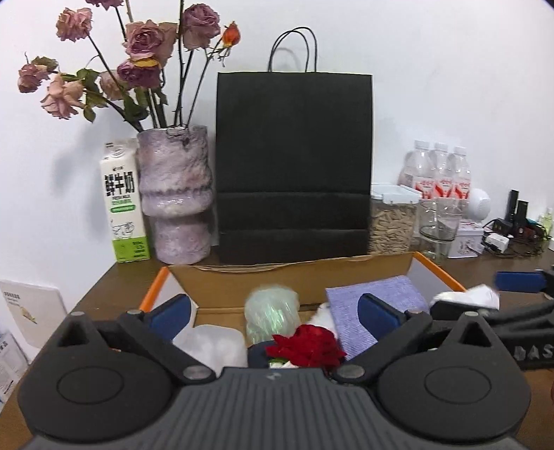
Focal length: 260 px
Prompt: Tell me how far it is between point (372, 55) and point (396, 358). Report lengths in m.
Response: 0.574 m

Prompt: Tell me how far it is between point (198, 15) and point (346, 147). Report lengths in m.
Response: 0.302 m

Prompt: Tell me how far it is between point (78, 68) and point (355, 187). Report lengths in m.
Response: 0.679 m

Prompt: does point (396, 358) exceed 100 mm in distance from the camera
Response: nope

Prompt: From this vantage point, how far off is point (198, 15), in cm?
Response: 26.0 cm

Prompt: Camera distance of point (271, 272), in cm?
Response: 31.0 cm

